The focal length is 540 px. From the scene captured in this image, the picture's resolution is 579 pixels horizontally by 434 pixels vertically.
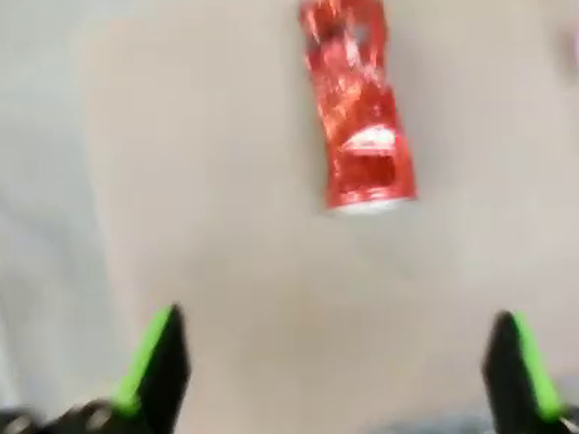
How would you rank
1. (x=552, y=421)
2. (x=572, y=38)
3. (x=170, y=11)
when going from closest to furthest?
(x=552, y=421) → (x=572, y=38) → (x=170, y=11)

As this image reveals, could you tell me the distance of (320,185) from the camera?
325 millimetres

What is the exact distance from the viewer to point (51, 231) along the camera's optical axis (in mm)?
1279

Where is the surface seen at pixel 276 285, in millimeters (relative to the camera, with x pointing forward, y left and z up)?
(331, 8, -42)

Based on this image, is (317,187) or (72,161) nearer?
(317,187)

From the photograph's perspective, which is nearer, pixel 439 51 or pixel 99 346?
pixel 439 51

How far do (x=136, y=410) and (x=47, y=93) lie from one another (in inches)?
53.74

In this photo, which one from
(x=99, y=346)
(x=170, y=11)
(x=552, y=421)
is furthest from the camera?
(x=99, y=346)

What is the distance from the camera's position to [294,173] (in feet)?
1.073

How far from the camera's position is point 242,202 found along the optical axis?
332 mm

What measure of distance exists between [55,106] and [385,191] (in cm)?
121.4

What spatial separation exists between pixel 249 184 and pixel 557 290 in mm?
203

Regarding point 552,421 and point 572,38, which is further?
point 572,38

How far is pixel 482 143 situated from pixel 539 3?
0.102 m

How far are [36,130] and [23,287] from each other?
1.342 feet

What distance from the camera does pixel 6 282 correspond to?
130.5cm

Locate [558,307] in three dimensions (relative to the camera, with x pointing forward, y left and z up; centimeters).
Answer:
(30.7, -16.8, -5.8)

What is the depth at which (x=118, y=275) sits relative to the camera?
346 mm

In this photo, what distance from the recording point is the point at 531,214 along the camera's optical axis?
1.009ft

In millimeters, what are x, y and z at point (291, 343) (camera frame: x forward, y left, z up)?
(331, -1, -79)

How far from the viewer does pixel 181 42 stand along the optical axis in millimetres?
337

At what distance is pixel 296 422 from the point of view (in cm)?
33.3
